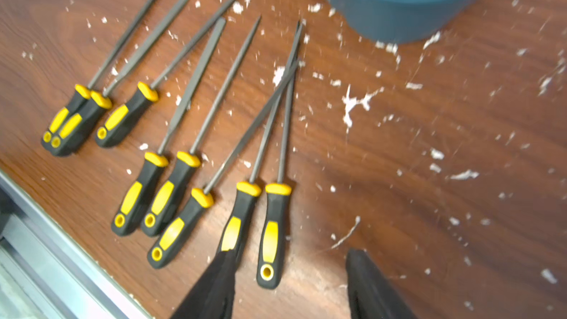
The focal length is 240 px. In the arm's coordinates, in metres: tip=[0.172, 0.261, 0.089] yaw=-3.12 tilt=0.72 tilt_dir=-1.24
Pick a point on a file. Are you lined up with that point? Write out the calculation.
File: pixel (271, 235)
Where the gripper would land if lowered vertically: (310, 232)
Error right in the image ≈ -0.024 m
Error up in the image ≈ 0.000 m
Image right, in the arm's axes = (cos(yaw), sin(yaw)) = (cos(-3.12), sin(-3.12)) = (-1.000, -0.022)
Image up, in the arm's axes = (-sin(yaw), cos(yaw)) = (0.022, -1.000)
Move = error right * image right + error up * image up = -0.024 * (-1.000, -0.022) + 0.000 * (0.022, -1.000) = (0.024, 0.001) m
Goal = tip + move = (0.172, 0.261) + (0.024, 0.001) = (0.196, 0.262) m
Distance to move = sqrt(0.024^2 + 0.001^2) = 0.024 m
Lined up (within 0.02 m)? 0.024 >= 0.02, so no
